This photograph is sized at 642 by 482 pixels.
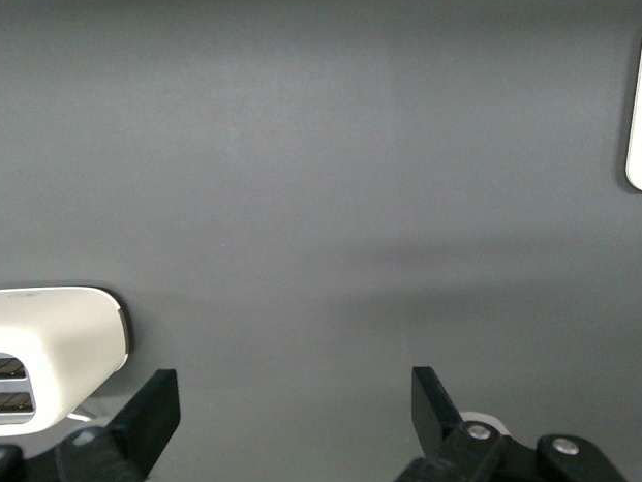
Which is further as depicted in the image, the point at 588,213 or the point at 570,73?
the point at 588,213

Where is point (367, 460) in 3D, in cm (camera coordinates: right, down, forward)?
(7.3, 34.5, 62.4)

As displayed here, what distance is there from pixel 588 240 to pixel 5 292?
827 millimetres

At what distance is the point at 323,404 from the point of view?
1.992ft

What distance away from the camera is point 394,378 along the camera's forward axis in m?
0.594

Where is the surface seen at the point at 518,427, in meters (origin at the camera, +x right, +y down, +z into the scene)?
(0.300, 0.283, 0.602)

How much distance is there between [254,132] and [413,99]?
0.210 meters

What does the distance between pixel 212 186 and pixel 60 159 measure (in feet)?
0.700

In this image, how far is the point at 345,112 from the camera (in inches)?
20.50

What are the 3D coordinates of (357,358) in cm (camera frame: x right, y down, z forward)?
(5.3, 17.3, 58.9)

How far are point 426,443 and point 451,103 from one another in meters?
0.474

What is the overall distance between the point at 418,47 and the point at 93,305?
0.544 m

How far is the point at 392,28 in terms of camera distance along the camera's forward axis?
498mm

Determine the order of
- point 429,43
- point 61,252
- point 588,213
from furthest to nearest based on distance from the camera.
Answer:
point 61,252 → point 588,213 → point 429,43

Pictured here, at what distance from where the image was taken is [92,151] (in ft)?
1.781

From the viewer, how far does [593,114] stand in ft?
1.671

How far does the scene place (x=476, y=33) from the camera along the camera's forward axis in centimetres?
49.6

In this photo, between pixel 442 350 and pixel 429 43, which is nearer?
pixel 429 43

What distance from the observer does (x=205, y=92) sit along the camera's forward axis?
52.2cm

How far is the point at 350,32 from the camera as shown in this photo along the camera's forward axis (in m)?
0.501

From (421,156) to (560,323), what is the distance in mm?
313

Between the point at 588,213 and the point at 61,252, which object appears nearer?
the point at 588,213

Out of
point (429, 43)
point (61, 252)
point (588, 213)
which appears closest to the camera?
point (429, 43)
